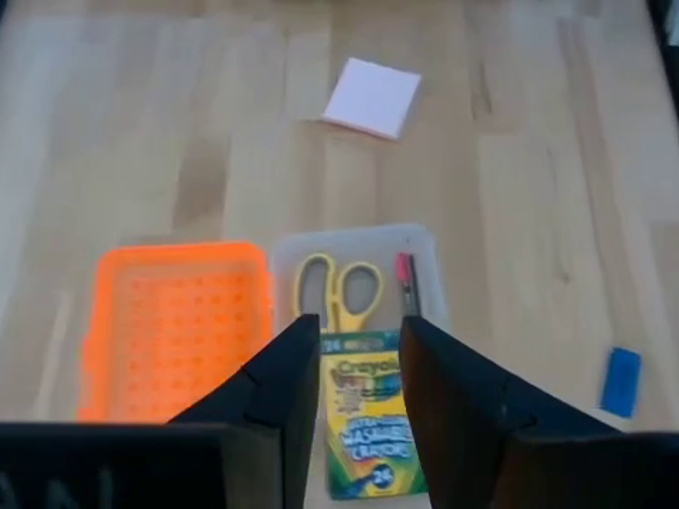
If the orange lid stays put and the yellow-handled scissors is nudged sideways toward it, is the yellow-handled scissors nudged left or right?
left

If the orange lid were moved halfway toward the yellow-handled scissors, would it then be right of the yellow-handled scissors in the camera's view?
no

